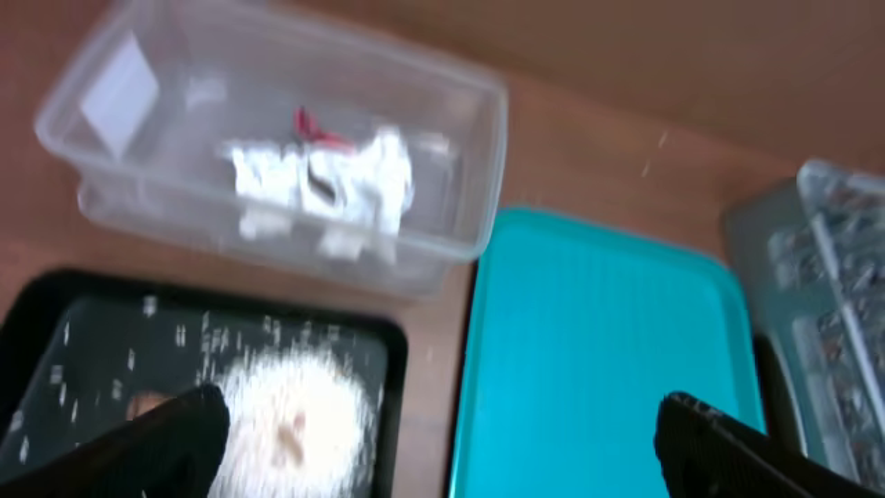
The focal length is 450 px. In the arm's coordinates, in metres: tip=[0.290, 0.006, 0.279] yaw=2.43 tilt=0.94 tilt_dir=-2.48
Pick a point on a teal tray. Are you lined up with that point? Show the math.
Teal tray: at (610, 324)
Where the gripper would land, going straight down: (344, 452)
Offset right in the picture ≈ 0.255 m
Offset up in the picture ≈ 0.125 m
Picture right, in the arm's axes = (cos(yaw), sin(yaw)) = (cos(2.43), sin(2.43)) = (-0.757, 0.653)
Picture up, in the arm's axes = (-sin(yaw), cos(yaw)) = (-0.653, -0.757)
Move = offset right × picture right + offset up × picture up = 0.255 × (-0.757, 0.653) + 0.125 × (-0.653, -0.757) = (-0.275, 0.072) m
New position = tip + move = (0.290, 0.006) + (-0.275, 0.072) = (0.015, 0.078) m
Distance to move = √((-0.275)² + 0.072²) = 0.284 m
Lined up (within 0.02 m)? 0.284 ≥ 0.02, so no
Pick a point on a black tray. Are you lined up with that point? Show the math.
Black tray: at (87, 306)
Where the gripper would land, going straight down: (344, 452)
Offset right in the picture ≈ -0.205 m
Offset up in the picture ≈ 0.098 m
Picture right, in the arm's axes = (cos(yaw), sin(yaw)) = (cos(2.43), sin(2.43)) = (-0.757, 0.653)
Picture up, in the arm's axes = (-sin(yaw), cos(yaw)) = (-0.653, -0.757)
Move = offset right × picture right + offset up × picture up = -0.205 × (-0.757, 0.653) + 0.098 × (-0.653, -0.757) = (0.091, -0.208) m
New position = tip + move = (0.290, 0.006) + (0.091, -0.208) = (0.381, -0.202) m
Distance to move = √(0.091² + (-0.208)²) = 0.227 m
Lined up (within 0.02 m)? 0.227 ≥ 0.02, so no
